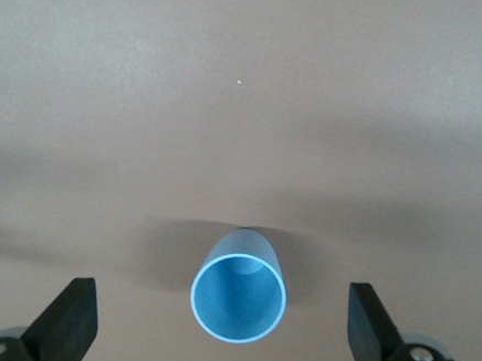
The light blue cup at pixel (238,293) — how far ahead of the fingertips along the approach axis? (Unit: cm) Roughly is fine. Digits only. 26
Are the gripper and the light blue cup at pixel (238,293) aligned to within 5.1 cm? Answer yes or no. no
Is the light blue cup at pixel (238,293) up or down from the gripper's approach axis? down
